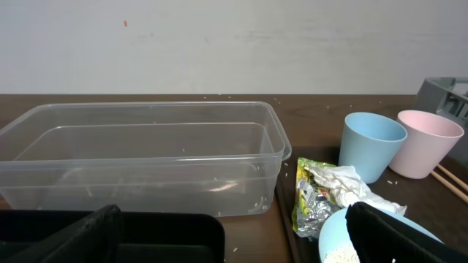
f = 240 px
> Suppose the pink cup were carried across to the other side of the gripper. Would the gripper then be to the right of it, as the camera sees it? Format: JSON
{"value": "yes"}
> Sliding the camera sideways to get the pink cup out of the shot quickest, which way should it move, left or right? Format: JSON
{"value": "left"}
